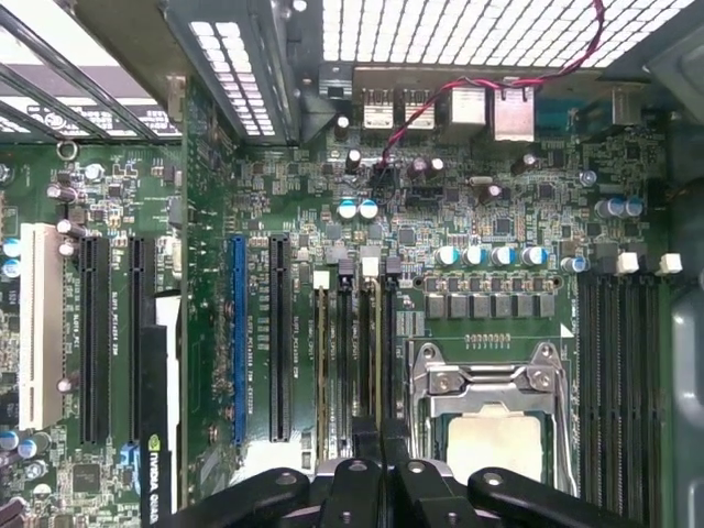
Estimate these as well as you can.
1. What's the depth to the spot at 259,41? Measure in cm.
11.3 centimetres
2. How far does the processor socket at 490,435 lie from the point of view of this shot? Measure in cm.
19.6 centimetres
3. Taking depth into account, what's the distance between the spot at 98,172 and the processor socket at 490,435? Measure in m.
0.213 metres
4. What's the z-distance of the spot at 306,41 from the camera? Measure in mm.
149 millimetres
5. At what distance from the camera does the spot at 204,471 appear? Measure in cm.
14.2 centimetres
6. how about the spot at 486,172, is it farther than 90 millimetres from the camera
Yes
